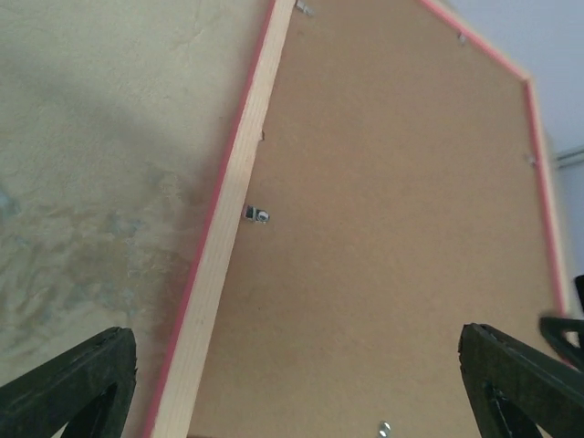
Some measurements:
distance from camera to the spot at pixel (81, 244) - 155 mm
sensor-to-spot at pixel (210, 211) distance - 196 mm
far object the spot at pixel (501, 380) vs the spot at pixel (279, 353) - the spot at pixel (279, 353)
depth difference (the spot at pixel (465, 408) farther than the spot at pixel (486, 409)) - 178 mm
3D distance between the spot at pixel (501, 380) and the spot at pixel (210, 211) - 155 mm
